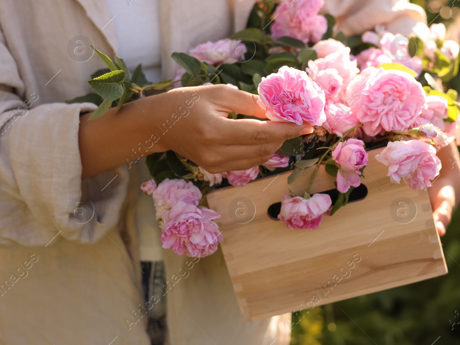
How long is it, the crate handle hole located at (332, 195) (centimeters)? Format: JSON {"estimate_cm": 10}
